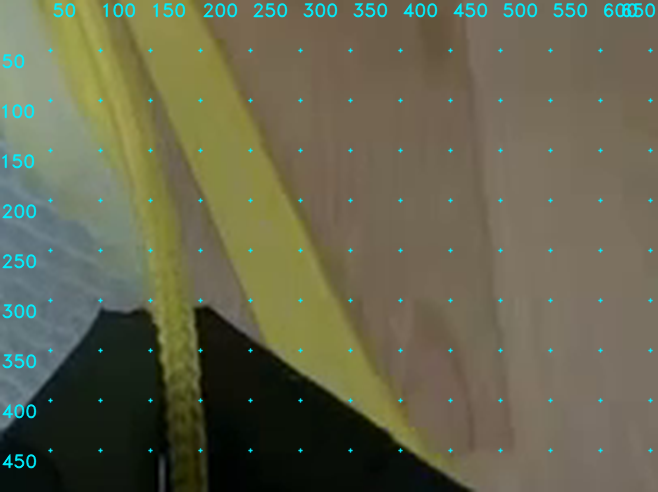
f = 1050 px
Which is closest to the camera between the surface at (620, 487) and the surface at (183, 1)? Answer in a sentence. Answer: Between the surface at (620, 487) and the surface at (183, 1), the lens is nearest to the surface at (620, 487).
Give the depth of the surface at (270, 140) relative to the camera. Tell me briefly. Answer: The scene depth at the surface at (270, 140) is 22.7 centimeters.
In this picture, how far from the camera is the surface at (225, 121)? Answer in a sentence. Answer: The distance from the camera to the surface at (225, 121) is 22.5 centimeters.
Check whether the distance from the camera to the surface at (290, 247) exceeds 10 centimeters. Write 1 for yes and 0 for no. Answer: 1
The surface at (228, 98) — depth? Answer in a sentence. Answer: In camera coordinates, the surface at (228, 98) has a depth of 22.7 centimeters.
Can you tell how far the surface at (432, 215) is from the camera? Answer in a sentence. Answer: The surface at (432, 215) lies at roughly 22.0 centimeters from the camera.
